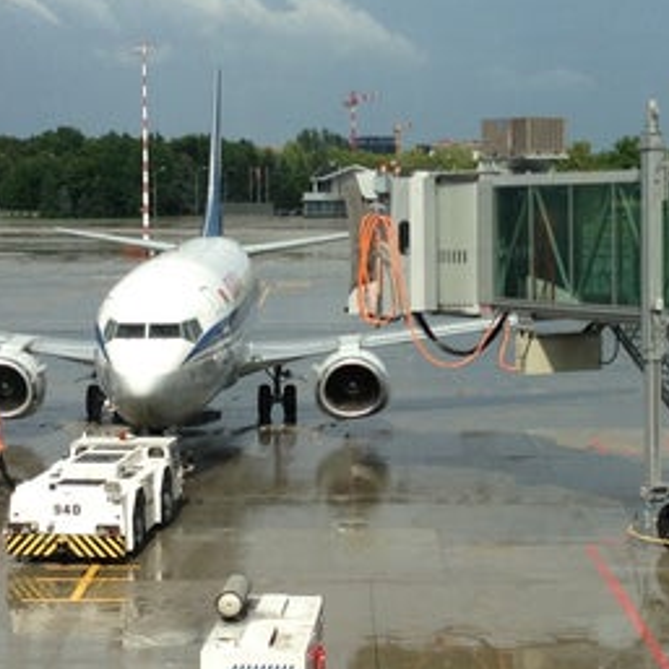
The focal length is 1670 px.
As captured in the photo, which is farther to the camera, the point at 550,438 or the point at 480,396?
the point at 480,396

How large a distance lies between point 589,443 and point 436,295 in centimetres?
1120

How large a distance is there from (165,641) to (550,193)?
13324 mm

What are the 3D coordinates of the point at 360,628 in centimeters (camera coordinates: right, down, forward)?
(43, 483, 2742)

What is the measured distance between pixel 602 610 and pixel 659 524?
18.5 ft

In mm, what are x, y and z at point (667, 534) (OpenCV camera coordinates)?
(6707, 4037, 33601)

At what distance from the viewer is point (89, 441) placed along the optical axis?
36428mm

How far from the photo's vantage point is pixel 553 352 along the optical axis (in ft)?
120

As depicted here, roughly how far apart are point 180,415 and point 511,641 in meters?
15.6

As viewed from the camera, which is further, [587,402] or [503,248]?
[587,402]

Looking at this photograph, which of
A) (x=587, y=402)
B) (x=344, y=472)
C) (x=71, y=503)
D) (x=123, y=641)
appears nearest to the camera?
(x=123, y=641)

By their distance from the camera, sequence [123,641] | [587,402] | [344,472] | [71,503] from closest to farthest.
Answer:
[123,641] < [71,503] < [344,472] < [587,402]

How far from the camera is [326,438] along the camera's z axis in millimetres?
47067

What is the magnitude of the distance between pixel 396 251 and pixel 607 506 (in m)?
7.44

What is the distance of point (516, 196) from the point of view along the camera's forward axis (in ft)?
117

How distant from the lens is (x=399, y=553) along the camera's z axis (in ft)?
108

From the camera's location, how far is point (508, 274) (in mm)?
35912

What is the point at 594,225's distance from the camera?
34.1 m

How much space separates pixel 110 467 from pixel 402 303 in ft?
24.4

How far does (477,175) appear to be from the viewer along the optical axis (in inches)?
1430

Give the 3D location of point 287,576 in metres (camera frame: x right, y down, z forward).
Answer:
(-0.87, 4.49, 30.96)

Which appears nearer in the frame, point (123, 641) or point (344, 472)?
point (123, 641)

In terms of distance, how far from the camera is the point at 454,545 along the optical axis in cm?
3355
